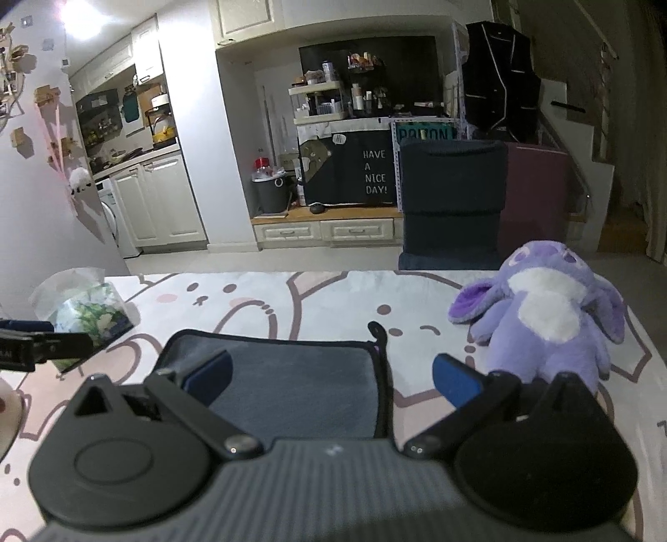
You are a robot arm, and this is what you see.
How far from the spot at pixel 525,152 is the purple plush toy located at 546,316? Answer in a sentence.
Measured in 3D, the distance from the purple plush toy located at 546,316 to the spot at pixel 525,152 is 4.9 feet.
the purple plush toy located at 546,316 further than 0.5 feet from cam
Yes.
camera to the spot at pixel 210,231 distance pls
Answer in a sentence.
The depth of the spot at pixel 210,231 is 7.5 feet.
Estimate the extra distance from the camera to the spot at pixel 227,71 compared with the spot at pixel 525,152. Answer in a sentence.
Relative to the camera, the spot at pixel 227,71 is deeper than the spot at pixel 525,152 by 1.1 feet.
camera to the spot at pixel 381,262 distance pls
Answer in a sentence.
Relative to the camera, the spot at pixel 381,262 sits at a depth of 6.3 feet.
From the camera's point of view, which is nearer: the spot at pixel 355,312 or the spot at pixel 559,76? Answer in a sentence.
Checking the spot at pixel 355,312 against the spot at pixel 559,76, the one with less depth is the spot at pixel 355,312.
What distance is the spot at pixel 243,333 from the camera at? Answer in a sentence.
The spot at pixel 243,333 lies at roughly 1.4 feet from the camera.
